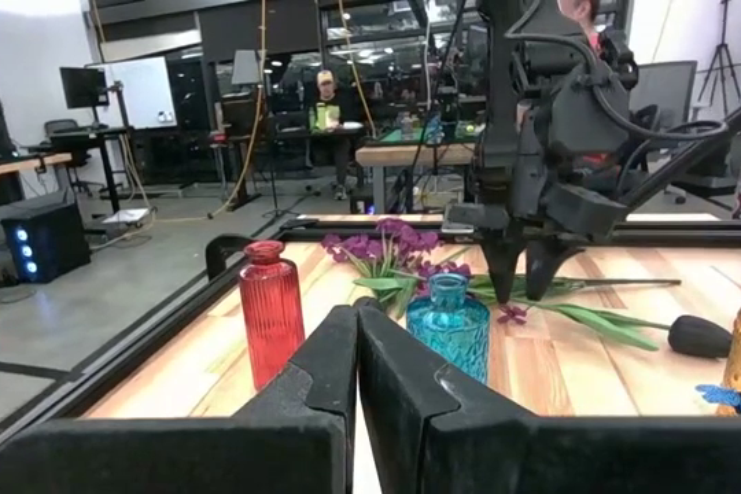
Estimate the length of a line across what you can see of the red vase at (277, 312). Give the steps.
Actual size: about 4.8 cm
Edge pixels: (245, 317), (300, 310)
Apparent size = sqrt((300 - 245)^2 + (317 - 310)^2) = 55 px
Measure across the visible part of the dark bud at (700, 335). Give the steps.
Actual size: about 3.2 cm
Edge pixels: (696, 355), (704, 320)
Apparent size = sqrt((704 - 696)^2 + (355 - 320)^2) = 36 px
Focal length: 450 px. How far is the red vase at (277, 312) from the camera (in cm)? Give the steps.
Depth = focal length * actual size / apparent size = 450 * 4.8 / 55 = 39.3 cm
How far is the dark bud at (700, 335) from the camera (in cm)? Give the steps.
Depth = focal length * actual size / apparent size = 450 * 3.2 / 36 = 40.0 cm
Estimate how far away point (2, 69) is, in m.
4.091
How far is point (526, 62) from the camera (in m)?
0.444
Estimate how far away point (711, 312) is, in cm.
46.4
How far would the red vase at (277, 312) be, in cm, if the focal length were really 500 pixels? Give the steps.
Depth = focal length * actual size / apparent size = 500 * 4.8 / 55 = 43.6 cm
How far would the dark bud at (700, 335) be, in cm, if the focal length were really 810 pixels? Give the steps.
Depth = focal length * actual size / apparent size = 810 * 3.2 / 36 = 72.0 cm
